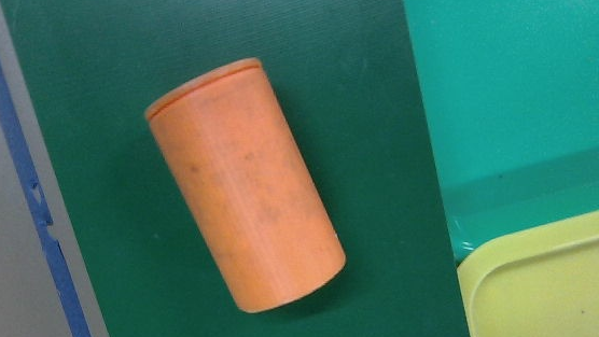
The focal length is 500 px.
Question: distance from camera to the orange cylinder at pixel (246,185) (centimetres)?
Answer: 16.8 centimetres

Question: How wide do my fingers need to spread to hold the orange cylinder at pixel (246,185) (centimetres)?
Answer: 4.4 centimetres

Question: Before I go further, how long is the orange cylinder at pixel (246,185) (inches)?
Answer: 3.3 inches

